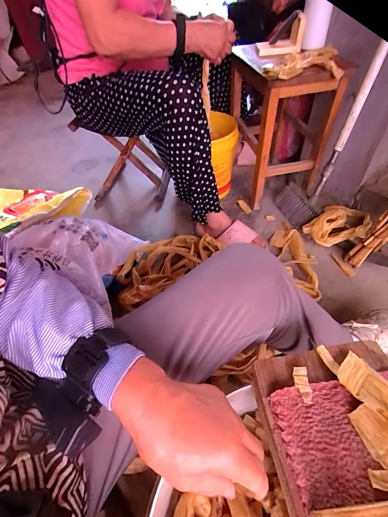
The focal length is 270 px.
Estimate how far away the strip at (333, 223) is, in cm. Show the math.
Opposite edges: (303, 233), (369, 216)
Physical size: about 22.1 cm
Apparent size = sqrt((369 - 303)^2 + (233 - 216)^2) = 68 px
Distance from the camera = focal length * physical size / apparent size = 270 * 22.1 / 68 = 87.8 cm
